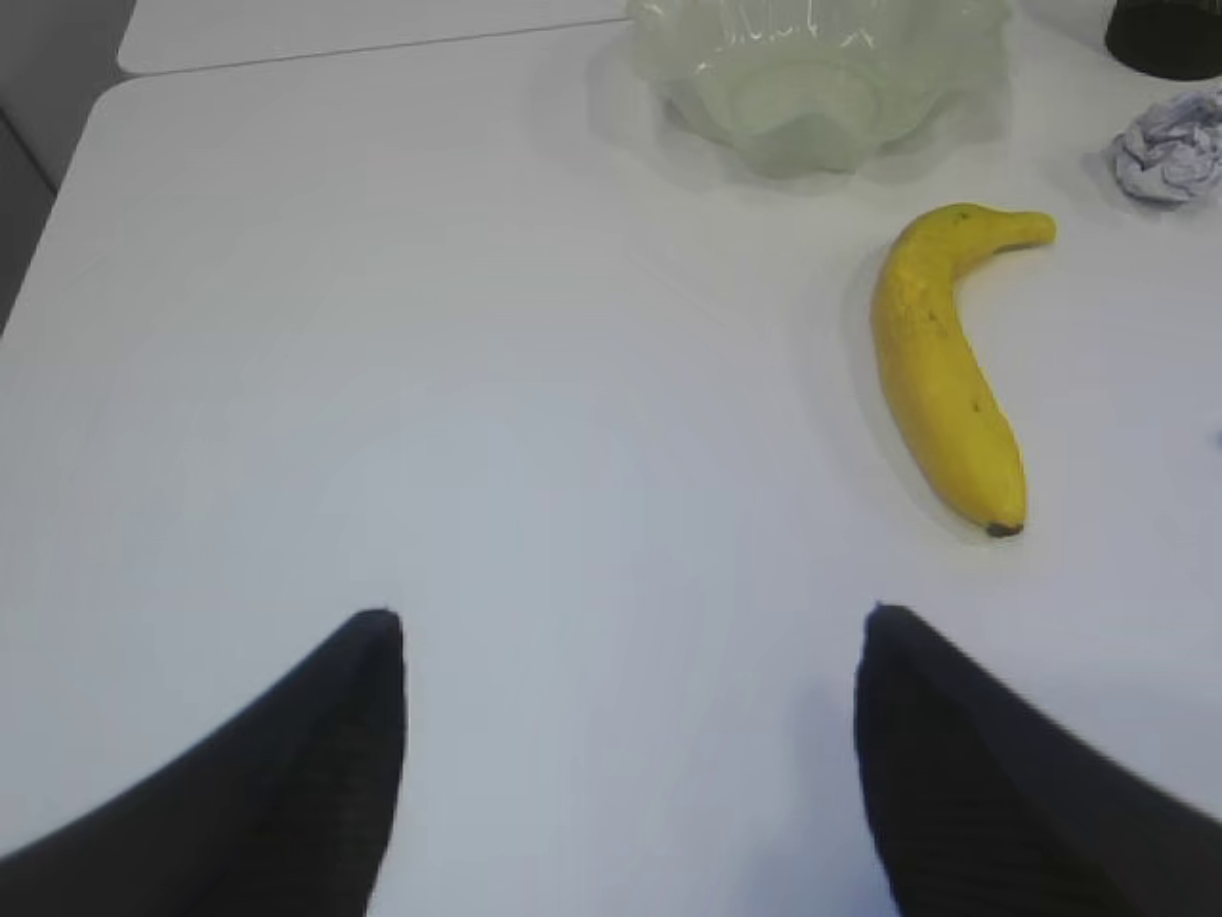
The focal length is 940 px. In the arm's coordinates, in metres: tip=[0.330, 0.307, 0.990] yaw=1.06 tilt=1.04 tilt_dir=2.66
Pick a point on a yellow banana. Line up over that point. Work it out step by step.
Yellow banana: at (946, 362)
Spot straight below the gripper: below the picture
Error right in the picture ~ 0.128 m
Error up in the picture ~ 0.218 m
Picture right, in the arm's axes = (cos(yaw), sin(yaw)) = (cos(1.06), sin(1.06)) = (0.489, 0.872)
Picture up, in the arm's axes = (-sin(yaw), cos(yaw)) = (-0.872, 0.489)
Move = error right * picture right + error up * picture up = 0.128 * (0.489, 0.872) + 0.218 * (-0.872, 0.489) = (-0.128, 0.218) m
New position = tip + move = (0.330, 0.307) + (-0.128, 0.218) = (0.202, 0.525) m
Distance to move = sqrt((-0.128)**2 + 0.218**2) = 0.253 m
Lined up to begin with (within 0.02 m)? 0.253 >= 0.02, so no
